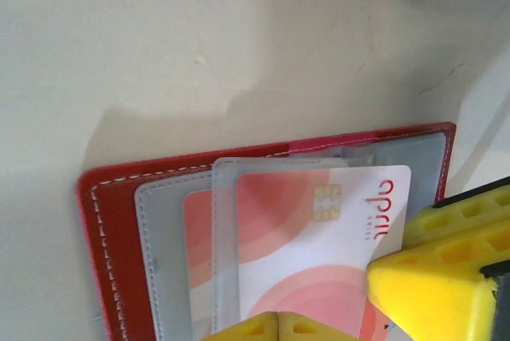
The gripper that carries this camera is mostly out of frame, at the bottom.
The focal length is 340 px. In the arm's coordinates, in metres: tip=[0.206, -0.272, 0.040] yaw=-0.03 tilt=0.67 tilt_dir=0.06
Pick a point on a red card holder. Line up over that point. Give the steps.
Red card holder: pixel (107, 188)
Spot straight below the gripper: (254, 308)
Error right in the image: about -0.031 m
Error up in the image: about 0.043 m
Image right, in the arm's axes = (cos(yaw), sin(yaw)) = (cos(-0.03), sin(-0.03)) = (1.000, -0.030)
Image up, in the arm's axes = (-sin(yaw), cos(yaw)) = (0.030, 1.000)
Move = error right * image right + error up * image up = -0.031 * (1.000, -0.030) + 0.043 * (0.030, 1.000) = (-0.030, 0.044) m
New position = tip + move = (0.206, -0.272) + (-0.030, 0.044) = (0.176, -0.228) m
Distance to move = sqrt((-0.030)^2 + 0.044^2) = 0.053 m
Lined up already (within 0.02 m)? 0.053 >= 0.02, so no
